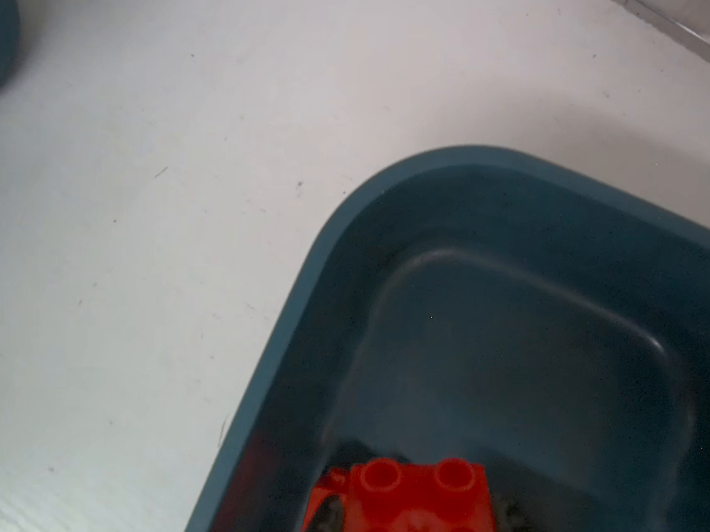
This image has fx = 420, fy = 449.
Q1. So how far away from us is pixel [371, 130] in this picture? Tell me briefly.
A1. 19.1 cm, roughly.

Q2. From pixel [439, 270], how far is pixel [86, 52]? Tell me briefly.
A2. Approximately 18.2 cm.

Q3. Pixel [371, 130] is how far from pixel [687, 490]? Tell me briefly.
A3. They're about 18.4 cm apart.

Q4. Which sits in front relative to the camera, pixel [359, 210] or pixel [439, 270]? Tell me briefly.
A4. Pixel [359, 210] is nearer the lens.

